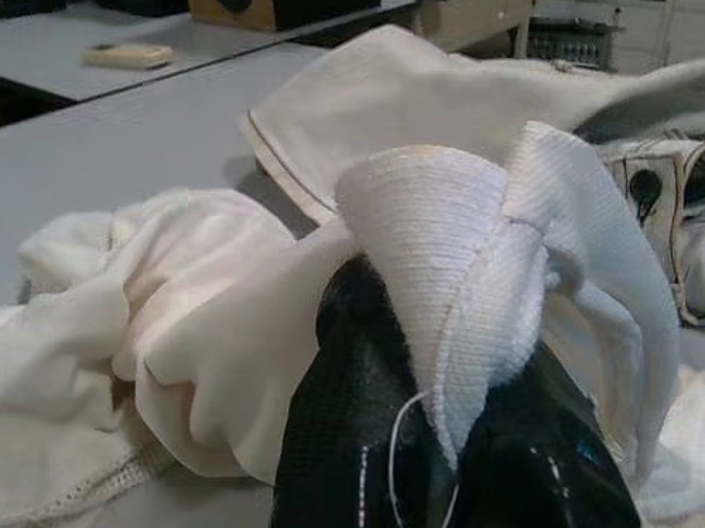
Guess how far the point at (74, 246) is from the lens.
about 30.6 centimetres

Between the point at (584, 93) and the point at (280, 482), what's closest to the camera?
the point at (280, 482)

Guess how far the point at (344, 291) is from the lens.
about 7.6 centimetres

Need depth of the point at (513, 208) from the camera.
about 6.4 centimetres

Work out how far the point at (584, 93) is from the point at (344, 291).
about 30.2 centimetres

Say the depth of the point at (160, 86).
about 70.4 centimetres

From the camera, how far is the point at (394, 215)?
about 6.5 centimetres

